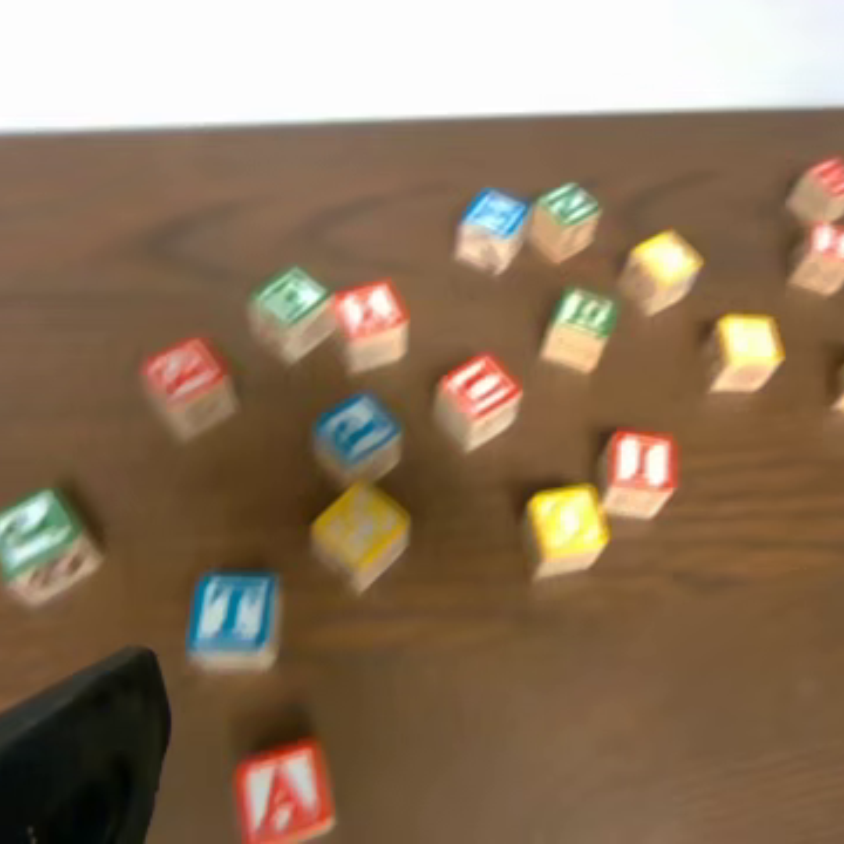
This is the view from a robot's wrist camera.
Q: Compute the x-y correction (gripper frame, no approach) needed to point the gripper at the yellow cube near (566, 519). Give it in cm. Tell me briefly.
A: It's 1.7 cm right and 12.0 cm down.
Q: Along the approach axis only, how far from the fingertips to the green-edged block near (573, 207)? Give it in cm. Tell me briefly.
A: Roughly 39.2 cm.
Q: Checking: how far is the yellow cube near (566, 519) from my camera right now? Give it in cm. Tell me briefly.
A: 34.7 cm, roughly.
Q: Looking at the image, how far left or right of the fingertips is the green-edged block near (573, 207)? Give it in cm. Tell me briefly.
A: About 2.6 cm right.
